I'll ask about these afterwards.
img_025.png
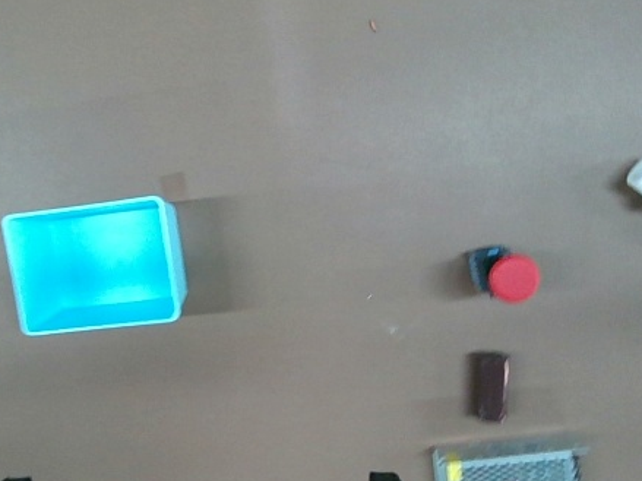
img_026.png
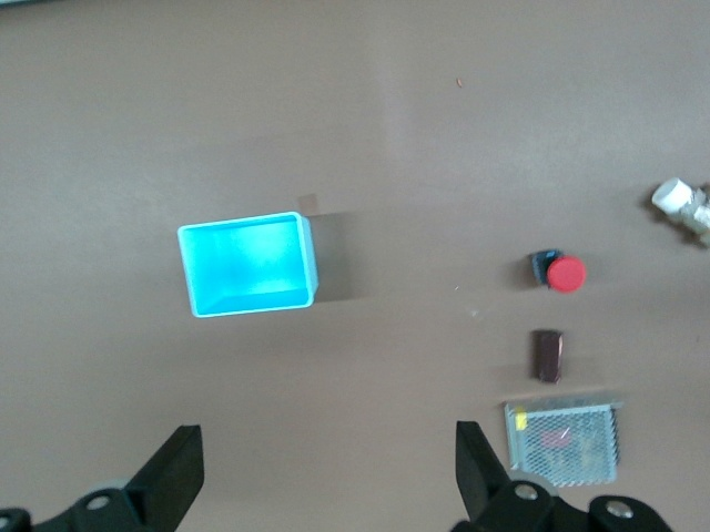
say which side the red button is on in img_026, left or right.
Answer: Right.
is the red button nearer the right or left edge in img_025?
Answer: Right.
